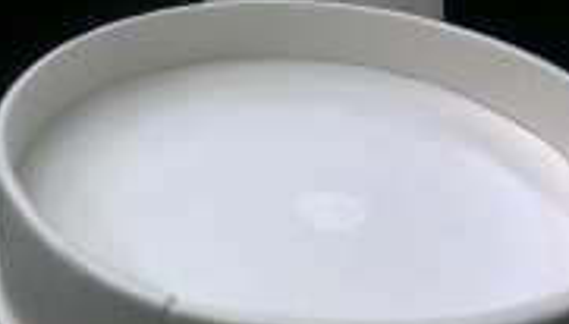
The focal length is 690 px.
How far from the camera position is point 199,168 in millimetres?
77

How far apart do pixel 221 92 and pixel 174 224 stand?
0.089 feet

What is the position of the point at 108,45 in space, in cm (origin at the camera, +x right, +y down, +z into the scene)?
(-2.2, -1.5, 8.6)

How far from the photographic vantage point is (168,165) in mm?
77

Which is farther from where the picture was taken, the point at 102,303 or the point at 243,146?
the point at 243,146

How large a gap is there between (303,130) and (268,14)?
0.02m

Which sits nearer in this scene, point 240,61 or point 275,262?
point 275,262

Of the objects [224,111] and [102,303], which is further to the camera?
[224,111]

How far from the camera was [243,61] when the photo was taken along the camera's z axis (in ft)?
0.32

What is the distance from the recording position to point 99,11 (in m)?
1.20

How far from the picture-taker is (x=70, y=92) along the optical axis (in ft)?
0.27

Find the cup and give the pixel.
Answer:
[322, 278]

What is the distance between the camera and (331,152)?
3.27 inches

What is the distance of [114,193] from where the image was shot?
71mm

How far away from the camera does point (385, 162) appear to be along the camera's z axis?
8.2 centimetres

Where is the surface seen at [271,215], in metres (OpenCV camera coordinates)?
(-0.002, 0.006, 0.072)

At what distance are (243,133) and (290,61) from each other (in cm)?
2.1
